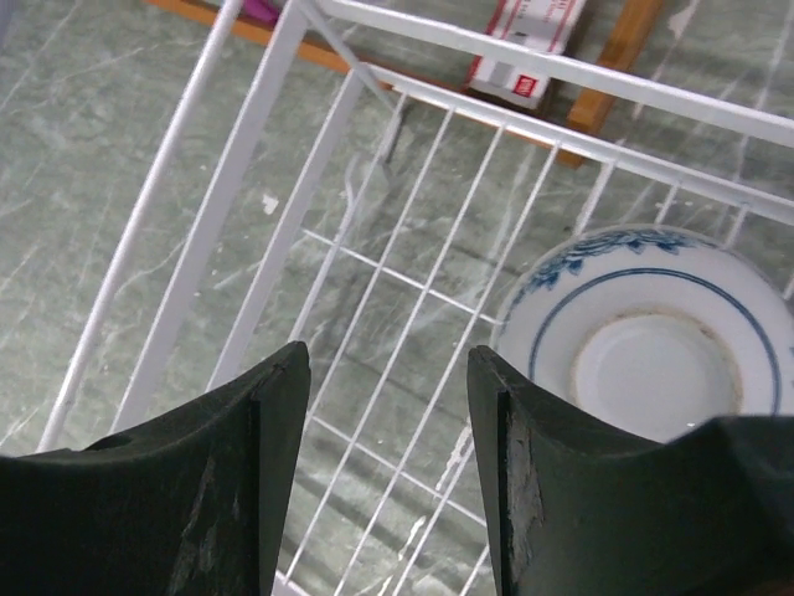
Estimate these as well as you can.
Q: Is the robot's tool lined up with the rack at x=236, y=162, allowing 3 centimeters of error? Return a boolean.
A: false
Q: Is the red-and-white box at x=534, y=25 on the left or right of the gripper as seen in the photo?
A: Going by the photo, right.
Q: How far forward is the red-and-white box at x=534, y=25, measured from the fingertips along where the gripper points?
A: About 17.7 centimeters, forward only.
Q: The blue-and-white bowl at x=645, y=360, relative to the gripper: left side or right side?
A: Right, I think.
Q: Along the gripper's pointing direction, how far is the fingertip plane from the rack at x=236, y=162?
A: 8.9 centimeters more.
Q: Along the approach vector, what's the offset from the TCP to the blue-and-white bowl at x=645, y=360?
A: Approx. 0.8 centimeters.
